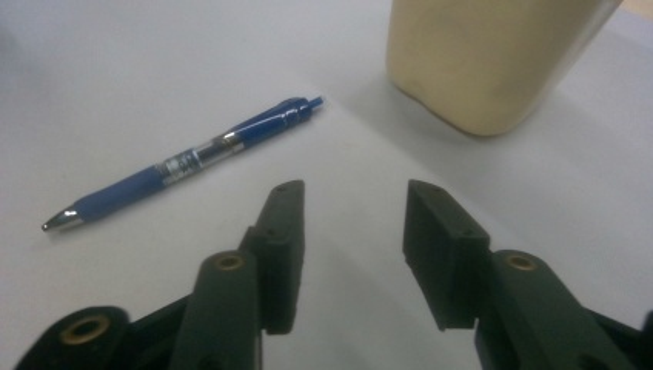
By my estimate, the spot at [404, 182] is 17.1 cm from the camera.
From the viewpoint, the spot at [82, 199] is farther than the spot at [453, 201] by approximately 6.7 cm.
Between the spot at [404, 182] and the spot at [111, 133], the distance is 16.5 cm.
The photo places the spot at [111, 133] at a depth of 18.9 cm.
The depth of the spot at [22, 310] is 13.9 cm.
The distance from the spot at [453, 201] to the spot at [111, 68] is 23.3 cm.
